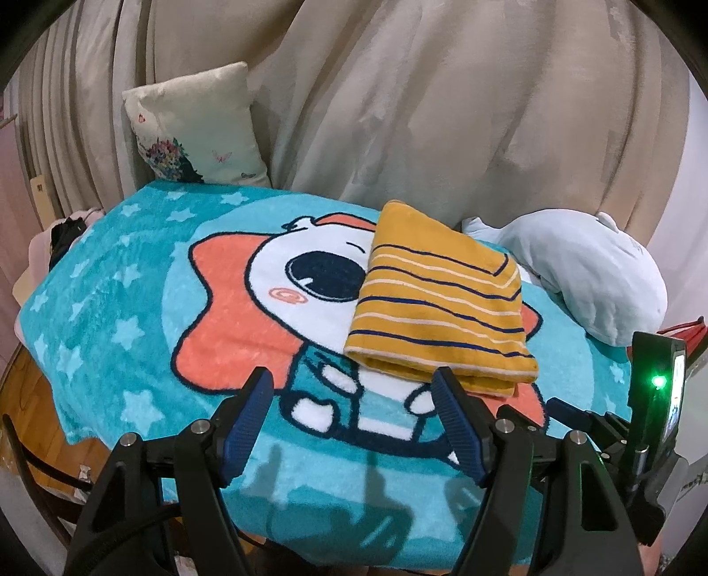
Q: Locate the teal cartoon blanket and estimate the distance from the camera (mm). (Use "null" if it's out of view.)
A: (133, 310), 270 millimetres
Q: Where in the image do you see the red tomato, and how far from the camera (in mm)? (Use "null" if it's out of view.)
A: null
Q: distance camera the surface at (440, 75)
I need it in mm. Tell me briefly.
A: The surface at (440, 75) sits about 316 millimetres away.
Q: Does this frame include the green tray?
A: No
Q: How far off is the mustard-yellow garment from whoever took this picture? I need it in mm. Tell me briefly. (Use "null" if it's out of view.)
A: 286 millimetres, roughly.
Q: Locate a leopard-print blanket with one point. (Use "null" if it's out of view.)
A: null
